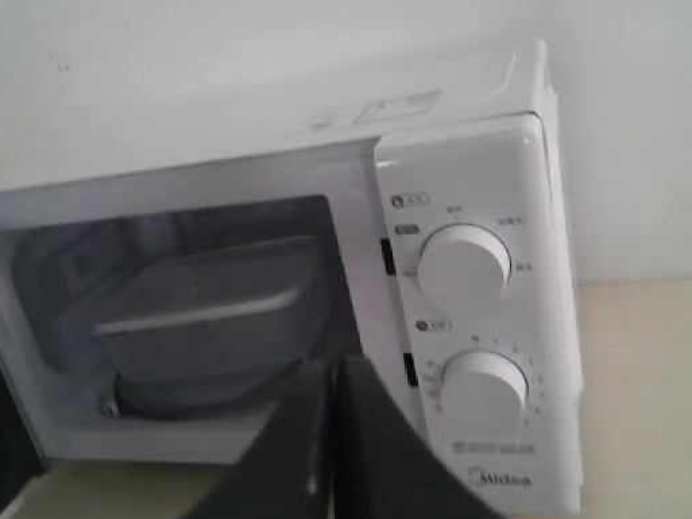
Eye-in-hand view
Q: Point to the microwave.
A: [474, 283]
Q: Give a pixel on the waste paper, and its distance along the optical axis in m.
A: I can't spot any waste paper.
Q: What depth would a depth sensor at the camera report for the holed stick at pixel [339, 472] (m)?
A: I can't see the holed stick here.
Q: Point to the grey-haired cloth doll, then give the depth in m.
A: I don't see the grey-haired cloth doll anywhere in the frame.
Q: i need the depth for the container at pixel [211, 312]
(in m)
A: about 0.524 m
